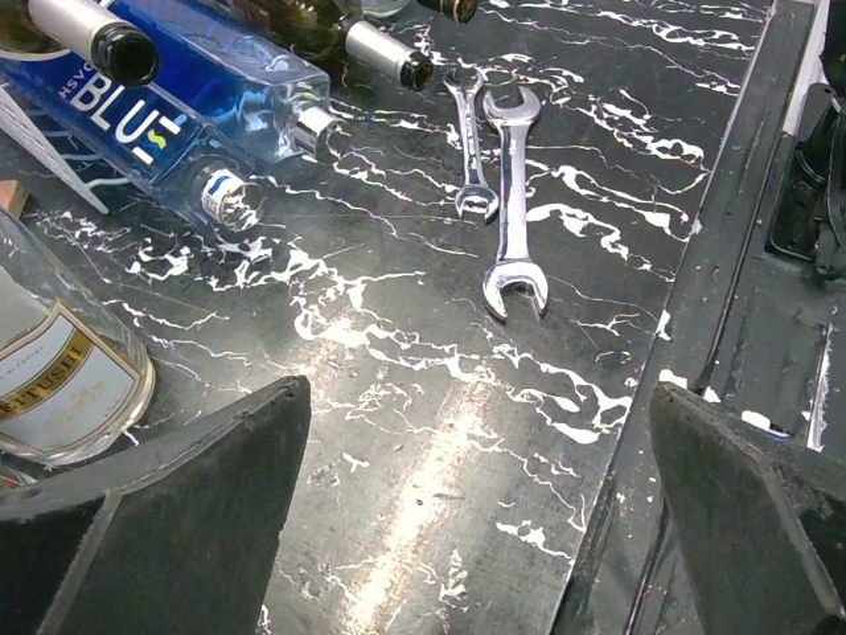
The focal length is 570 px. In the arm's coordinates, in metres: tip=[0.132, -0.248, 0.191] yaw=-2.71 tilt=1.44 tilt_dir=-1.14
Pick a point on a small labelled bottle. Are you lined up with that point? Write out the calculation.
Small labelled bottle: at (42, 363)
Spot straight below the gripper: (478, 539)
Error right in the image ~ -0.201 m
Error up in the image ~ 0.059 m
Image right, in the arm's axes = (cos(yaw), sin(yaw)) = (cos(-2.71), sin(-2.71)) = (-0.908, -0.418)
Image up, in the arm's axes = (-sin(yaw), cos(yaw)) = (0.418, -0.908)
Move = error right * image right + error up * image up = -0.201 * (-0.908, -0.418) + 0.059 * (0.418, -0.908) = (0.207, 0.030) m
New position = tip + move = (0.132, -0.248) + (0.207, 0.030) = (0.339, -0.218) m
Distance to move = sqrt(0.207**2 + 0.030**2) = 0.209 m
Lined up (within 0.02 m)? 0.209 >= 0.02, so no
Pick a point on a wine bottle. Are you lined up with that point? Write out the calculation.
Wine bottle: at (320, 27)
Spot straight below the gripper: (478, 539)
Error right in the image ~ -0.128 m
Error up in the image ~ 0.376 m
Image right, in the arm's axes = (cos(yaw), sin(yaw)) = (cos(-2.71), sin(-2.71)) = (-0.908, -0.418)
Image up, in the arm's axes = (-sin(yaw), cos(yaw)) = (0.418, -0.908)
Move = error right * image right + error up * image up = -0.128 * (-0.908, -0.418) + 0.376 * (0.418, -0.908) = (0.273, -0.288) m
New position = tip + move = (0.132, -0.248) + (0.273, -0.288) = (0.405, -0.536) m
Distance to move = sqrt(0.273**2 + (-0.288)**2) = 0.397 m
Lined up (within 0.02 m)? 0.397 >= 0.02, so no
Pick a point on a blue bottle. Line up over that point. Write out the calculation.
Blue bottle: at (136, 126)
Spot straight below the gripper: (478, 539)
Error right in the image ~ -0.218 m
Error up in the image ~ 0.232 m
Image right, in the arm's axes = (cos(yaw), sin(yaw)) = (cos(-2.71), sin(-2.71)) = (-0.908, -0.418)
Image up, in the arm's axes = (-sin(yaw), cos(yaw)) = (0.418, -0.908)
Move = error right * image right + error up * image up = -0.218 * (-0.908, -0.418) + 0.232 * (0.418, -0.908) = (0.295, -0.120) m
New position = tip + move = (0.132, -0.248) + (0.295, -0.120) = (0.427, -0.368) m
Distance to move = sqrt(0.295**2 + (-0.120)**2) = 0.318 m
Lined up to begin with (within 0.02 m)? 0.318 >= 0.02, so no
